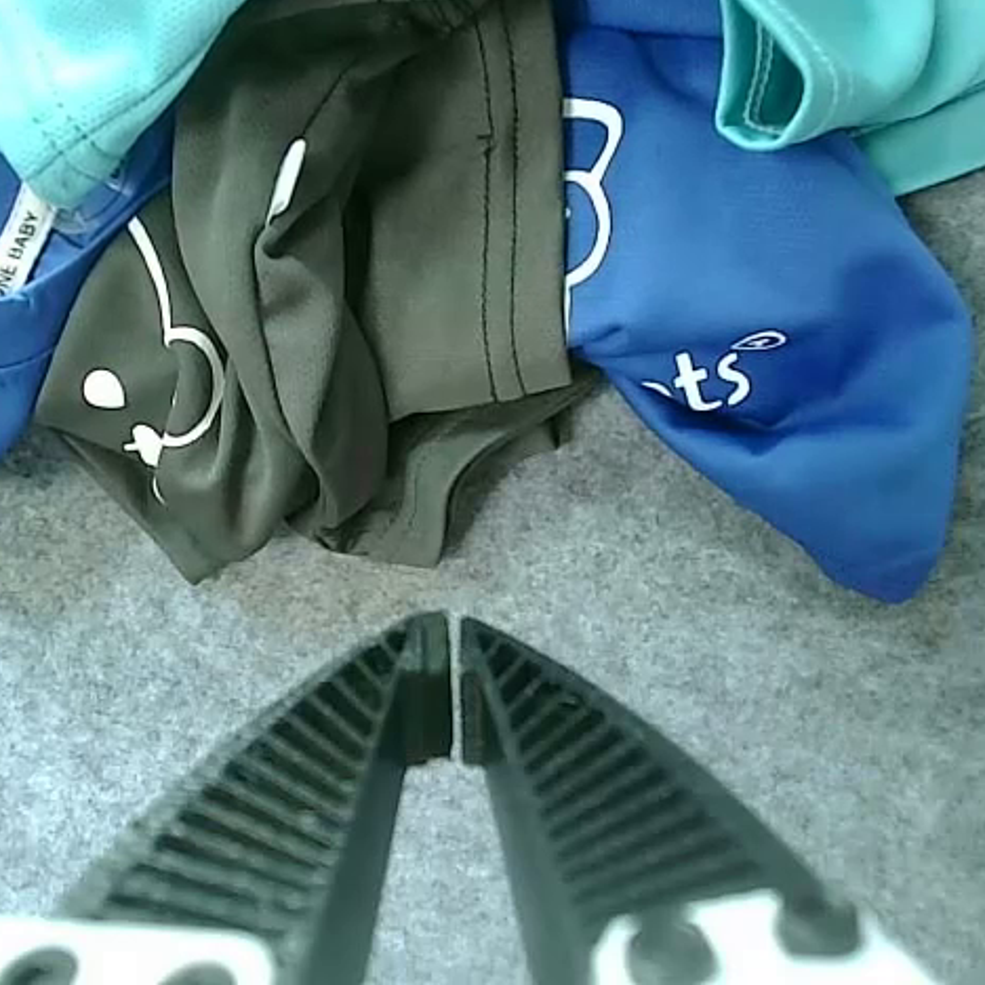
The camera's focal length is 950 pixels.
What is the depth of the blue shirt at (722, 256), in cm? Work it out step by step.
True size ≈ 12.3 cm
Edges: (566, 105), (955, 482)
Apparent size = √((955 - 566)² + (482 - 105)²) = 542 px
Distance from the camera = focal length · true size / apparent size = 950 · 12.3 / 542 = 21.6 cm
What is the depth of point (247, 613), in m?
0.278
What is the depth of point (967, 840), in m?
0.236
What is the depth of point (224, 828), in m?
0.091
